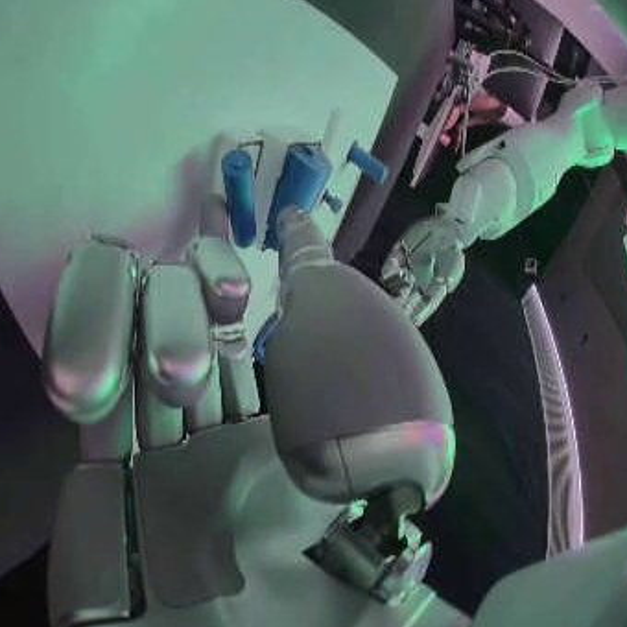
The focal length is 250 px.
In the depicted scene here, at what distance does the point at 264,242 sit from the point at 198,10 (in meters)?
0.123

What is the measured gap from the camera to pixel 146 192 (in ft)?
0.286

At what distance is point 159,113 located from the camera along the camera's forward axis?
0.072 metres

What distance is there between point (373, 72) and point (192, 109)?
0.209m

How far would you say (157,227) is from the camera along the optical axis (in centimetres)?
10.3

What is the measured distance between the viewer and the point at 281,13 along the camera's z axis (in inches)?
3.51

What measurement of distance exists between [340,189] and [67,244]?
0.276 meters

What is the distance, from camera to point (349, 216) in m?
0.419

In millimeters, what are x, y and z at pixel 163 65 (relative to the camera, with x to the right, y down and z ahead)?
(-54, -76, 61)

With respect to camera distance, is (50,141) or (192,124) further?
(192,124)

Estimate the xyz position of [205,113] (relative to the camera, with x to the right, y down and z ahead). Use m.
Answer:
(-0.047, -0.074, 0.090)

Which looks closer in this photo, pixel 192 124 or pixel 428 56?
pixel 192 124

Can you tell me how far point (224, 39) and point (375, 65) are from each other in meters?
0.192

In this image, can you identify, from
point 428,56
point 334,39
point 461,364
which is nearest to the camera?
point 334,39

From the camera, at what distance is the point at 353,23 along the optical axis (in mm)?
137

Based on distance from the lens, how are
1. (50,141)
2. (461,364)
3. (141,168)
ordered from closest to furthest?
1. (50,141)
2. (141,168)
3. (461,364)

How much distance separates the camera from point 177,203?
0.106 m

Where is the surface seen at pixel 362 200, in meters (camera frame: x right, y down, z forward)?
(0.095, -0.165, 0.440)

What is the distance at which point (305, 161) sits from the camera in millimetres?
134

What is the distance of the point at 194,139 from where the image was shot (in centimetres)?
9.4

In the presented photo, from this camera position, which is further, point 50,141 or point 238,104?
point 238,104

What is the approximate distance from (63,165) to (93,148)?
1.2cm

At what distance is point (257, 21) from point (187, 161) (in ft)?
0.221
